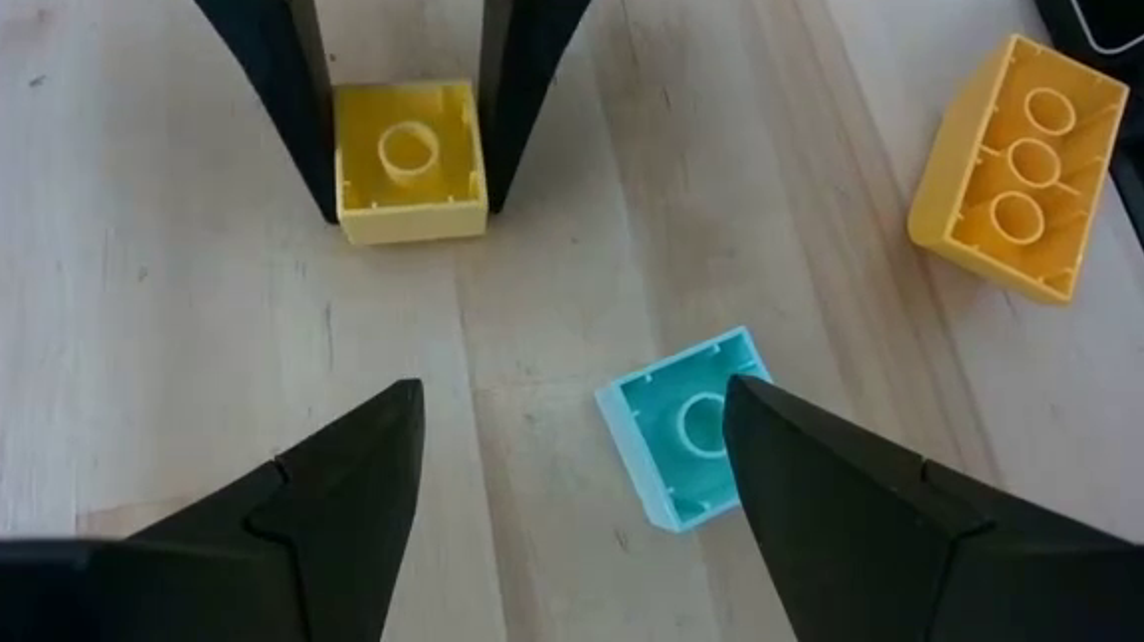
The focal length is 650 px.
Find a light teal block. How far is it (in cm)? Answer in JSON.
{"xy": [687, 430], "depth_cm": 13.1}
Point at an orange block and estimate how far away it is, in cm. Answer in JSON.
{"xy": [1015, 169], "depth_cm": 15.1}
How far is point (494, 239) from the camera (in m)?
0.16
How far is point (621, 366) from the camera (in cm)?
15.4
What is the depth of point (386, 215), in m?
0.14
